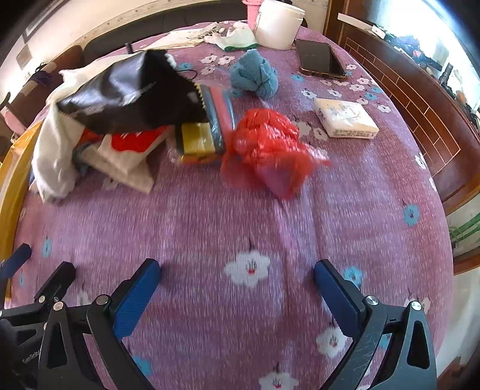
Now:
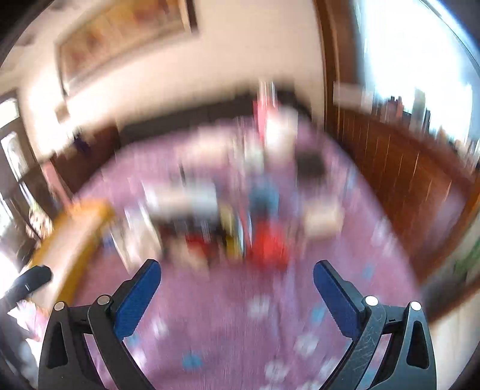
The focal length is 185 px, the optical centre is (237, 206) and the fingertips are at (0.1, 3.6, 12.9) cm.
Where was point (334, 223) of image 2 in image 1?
[366, 127]
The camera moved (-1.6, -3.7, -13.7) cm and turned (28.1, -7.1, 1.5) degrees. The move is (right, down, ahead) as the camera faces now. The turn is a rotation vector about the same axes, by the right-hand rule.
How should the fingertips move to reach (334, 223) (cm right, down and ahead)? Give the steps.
In image 1: (366, 127)
Lens distortion: too large to triangulate
Depth by eye: about 28.7 cm
Right of the camera: about 16.9 cm
Down from the camera: about 2.8 cm
From the fingertips = (right, down, depth) - fingertips = (16.9, 2.8, 28.7) - (0.1, 3.6, 12.9) = (16.8, -0.8, 15.8) cm
Between the fingers? no
